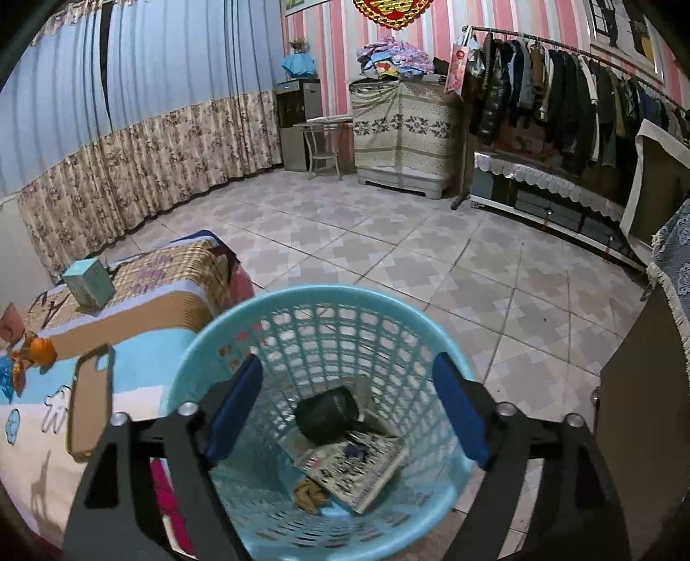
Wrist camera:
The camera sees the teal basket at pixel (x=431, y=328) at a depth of 0.2 meters.
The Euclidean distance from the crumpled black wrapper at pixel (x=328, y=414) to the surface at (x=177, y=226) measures 2.1 meters.
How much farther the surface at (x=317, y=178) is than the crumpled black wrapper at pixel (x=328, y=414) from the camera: 2.0 meters.
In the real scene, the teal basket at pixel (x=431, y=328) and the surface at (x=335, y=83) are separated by 2.8 meters, point to point.
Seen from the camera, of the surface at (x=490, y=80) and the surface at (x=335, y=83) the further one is the surface at (x=335, y=83).
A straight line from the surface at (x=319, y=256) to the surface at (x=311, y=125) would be 1.7 meters long.
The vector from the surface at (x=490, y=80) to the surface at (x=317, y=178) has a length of 1.7 meters.
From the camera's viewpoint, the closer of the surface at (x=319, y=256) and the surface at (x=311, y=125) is the surface at (x=319, y=256).
